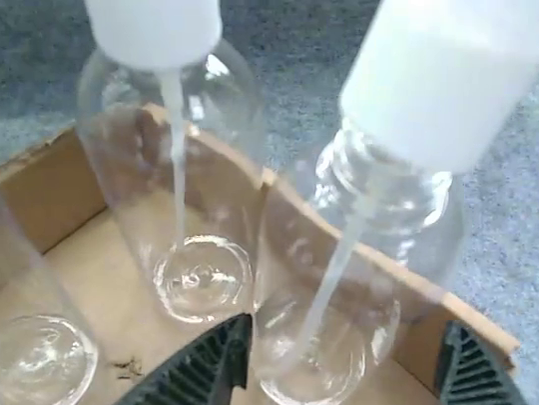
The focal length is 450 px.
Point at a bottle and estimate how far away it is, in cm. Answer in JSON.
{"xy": [171, 129], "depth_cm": 9.2}
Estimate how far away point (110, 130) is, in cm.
9.3
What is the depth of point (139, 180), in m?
0.101
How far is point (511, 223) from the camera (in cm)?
20.6
